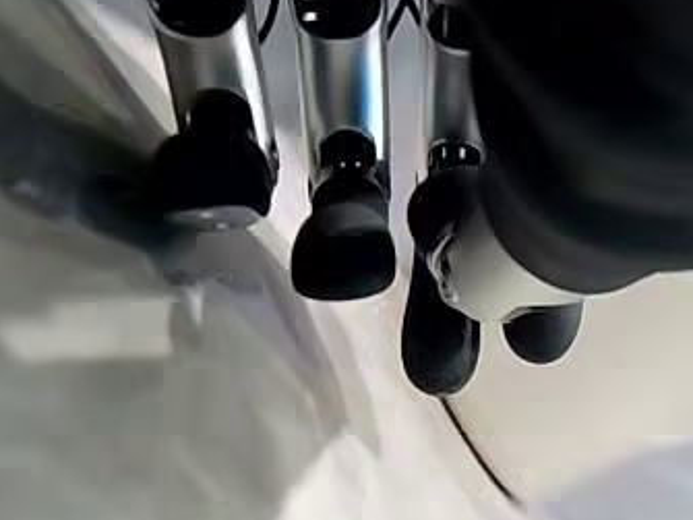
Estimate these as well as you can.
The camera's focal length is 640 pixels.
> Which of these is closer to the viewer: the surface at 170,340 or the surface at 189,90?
the surface at 170,340
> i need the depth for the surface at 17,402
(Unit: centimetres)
8.0 centimetres
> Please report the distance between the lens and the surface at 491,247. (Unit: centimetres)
9.1 centimetres
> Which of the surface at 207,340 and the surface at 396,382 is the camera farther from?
the surface at 396,382
